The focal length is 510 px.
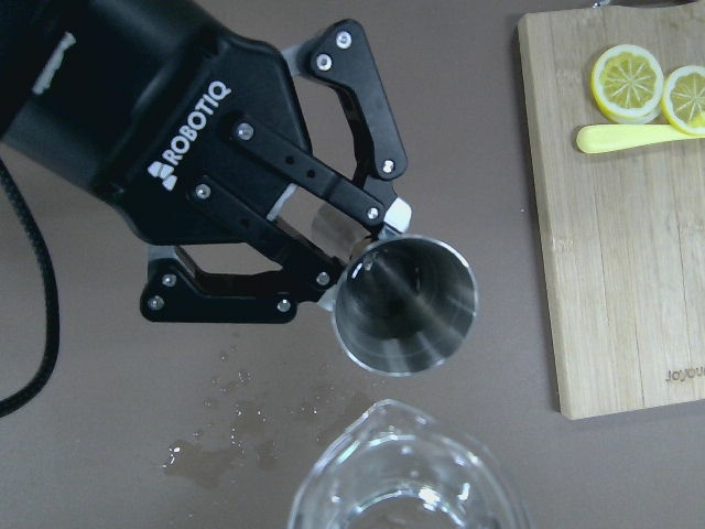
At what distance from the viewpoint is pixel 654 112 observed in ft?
1.33

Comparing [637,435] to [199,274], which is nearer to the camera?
[199,274]

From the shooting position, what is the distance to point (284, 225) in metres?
0.20

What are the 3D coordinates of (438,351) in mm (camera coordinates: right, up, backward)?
(28, -29, -170)

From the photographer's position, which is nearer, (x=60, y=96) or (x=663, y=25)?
(x=60, y=96)

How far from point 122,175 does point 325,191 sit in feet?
0.23

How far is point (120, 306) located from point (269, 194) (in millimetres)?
270

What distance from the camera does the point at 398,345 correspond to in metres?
0.18

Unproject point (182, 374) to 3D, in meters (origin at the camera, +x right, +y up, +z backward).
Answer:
(-0.137, -0.089, -0.406)

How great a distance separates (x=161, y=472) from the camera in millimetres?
407

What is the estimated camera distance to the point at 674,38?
16.07 inches

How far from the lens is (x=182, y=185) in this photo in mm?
178

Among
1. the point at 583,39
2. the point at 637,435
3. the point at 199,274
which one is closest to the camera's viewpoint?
the point at 199,274

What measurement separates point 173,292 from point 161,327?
0.23 meters

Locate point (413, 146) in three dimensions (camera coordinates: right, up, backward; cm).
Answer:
(4.9, 9.5, -41.4)

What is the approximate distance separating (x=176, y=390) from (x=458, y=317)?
30.6 centimetres

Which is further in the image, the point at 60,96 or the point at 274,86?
the point at 274,86

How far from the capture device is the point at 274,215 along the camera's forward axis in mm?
192

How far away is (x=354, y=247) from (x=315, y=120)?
0.22 m

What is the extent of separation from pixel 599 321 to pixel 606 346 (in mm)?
22

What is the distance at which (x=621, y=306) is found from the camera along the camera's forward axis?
0.41 metres

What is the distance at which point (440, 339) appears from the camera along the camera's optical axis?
0.567ft

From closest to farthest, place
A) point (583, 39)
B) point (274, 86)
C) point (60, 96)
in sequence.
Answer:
1. point (60, 96)
2. point (274, 86)
3. point (583, 39)
